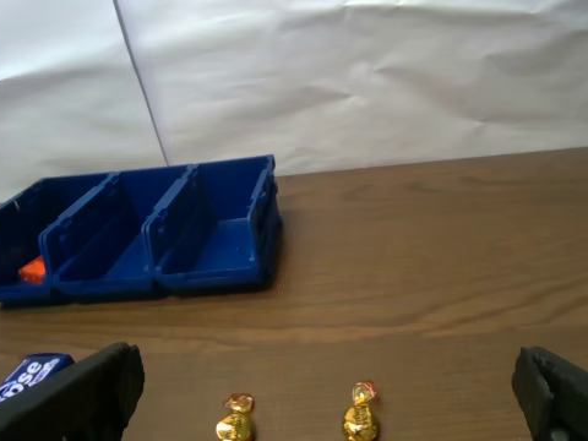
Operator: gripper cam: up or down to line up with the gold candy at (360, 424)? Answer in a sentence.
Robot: In this camera frame, the fingers aim at the gold candy at (360, 424) once they move down.
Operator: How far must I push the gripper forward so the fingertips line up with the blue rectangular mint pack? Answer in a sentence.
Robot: Along the gripper's pointing direction, the blue rectangular mint pack lies ahead of the fingertips by 14.0 cm.
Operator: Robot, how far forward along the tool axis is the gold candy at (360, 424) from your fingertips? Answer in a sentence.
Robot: The gold candy at (360, 424) lies ahead of the gripper tips, along the gripper axis, by 8.8 cm.
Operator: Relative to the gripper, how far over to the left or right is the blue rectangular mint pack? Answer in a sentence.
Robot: The TCP must translate sideways to align with the blue rectangular mint pack, by 22.5 cm left.
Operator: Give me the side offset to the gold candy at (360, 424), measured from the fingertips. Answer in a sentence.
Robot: Seen from the wrist camera, the gold candy at (360, 424) is offset from the fingertips by 1.6 cm right.
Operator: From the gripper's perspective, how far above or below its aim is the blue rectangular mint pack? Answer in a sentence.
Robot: Measured in the wrist cam image, the blue rectangular mint pack's vertical distance from the end effector's aim line is 16.6 cm down.
